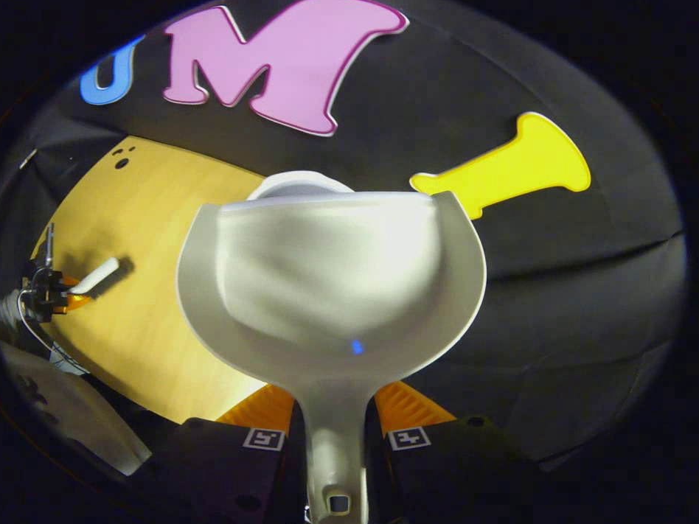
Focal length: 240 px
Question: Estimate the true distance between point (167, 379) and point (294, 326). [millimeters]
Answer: 483 mm

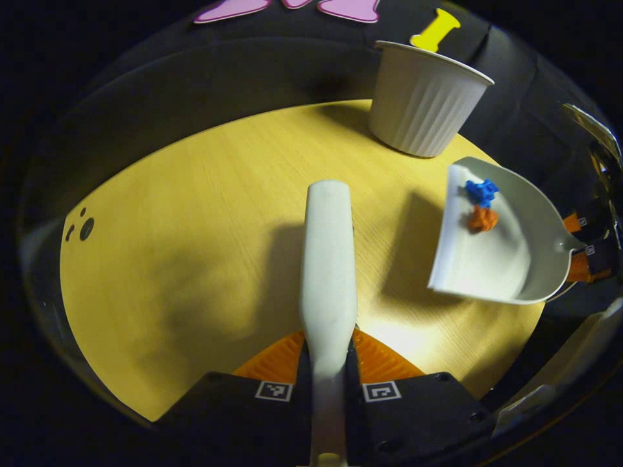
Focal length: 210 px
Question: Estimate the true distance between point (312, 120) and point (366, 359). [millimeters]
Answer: 430 mm

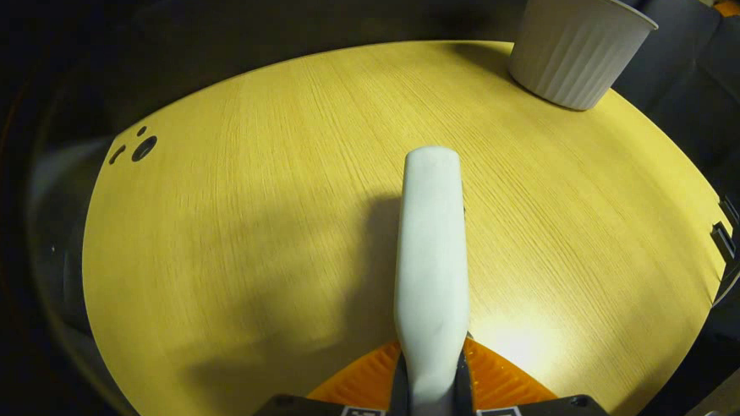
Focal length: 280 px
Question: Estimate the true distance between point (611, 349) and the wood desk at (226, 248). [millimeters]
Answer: 346 mm

